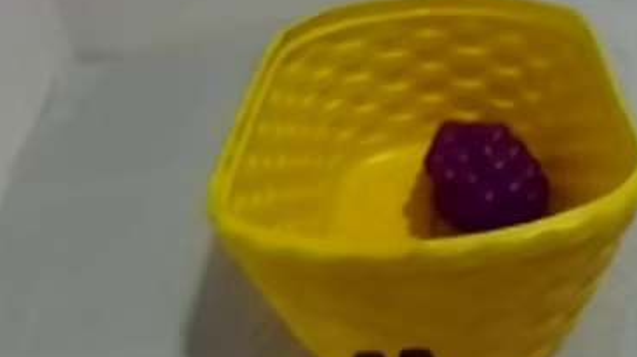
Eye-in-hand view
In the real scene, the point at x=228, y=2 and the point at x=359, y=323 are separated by 492 mm, point to point.
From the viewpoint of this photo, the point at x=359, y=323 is 277 mm away.
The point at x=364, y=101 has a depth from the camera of 458 mm.
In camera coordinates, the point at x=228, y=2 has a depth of 689 mm.
